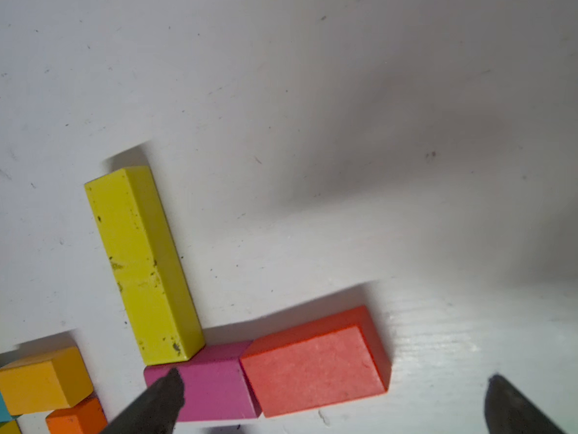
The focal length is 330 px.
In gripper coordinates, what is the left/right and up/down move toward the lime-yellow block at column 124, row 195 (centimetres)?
9.0 to the left / 2.6 up
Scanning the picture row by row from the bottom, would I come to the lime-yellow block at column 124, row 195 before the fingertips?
no
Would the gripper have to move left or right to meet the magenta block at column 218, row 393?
left
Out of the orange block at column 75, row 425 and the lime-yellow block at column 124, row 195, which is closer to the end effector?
lime-yellow block
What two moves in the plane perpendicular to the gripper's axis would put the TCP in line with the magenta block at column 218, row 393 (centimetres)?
4.9 to the left / 5.1 down
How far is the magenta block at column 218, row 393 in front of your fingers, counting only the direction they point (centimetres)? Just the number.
3.7
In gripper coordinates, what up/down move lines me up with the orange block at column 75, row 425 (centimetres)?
10.2 down
